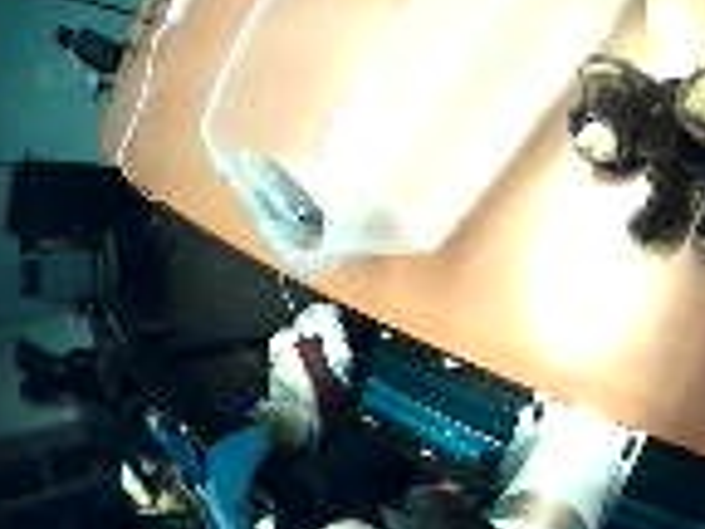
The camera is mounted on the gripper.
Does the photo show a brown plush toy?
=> yes
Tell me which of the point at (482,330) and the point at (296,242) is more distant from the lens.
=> the point at (482,330)
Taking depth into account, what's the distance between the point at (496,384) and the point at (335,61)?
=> about 45.5 cm
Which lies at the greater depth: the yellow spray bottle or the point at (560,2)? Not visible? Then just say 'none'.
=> none
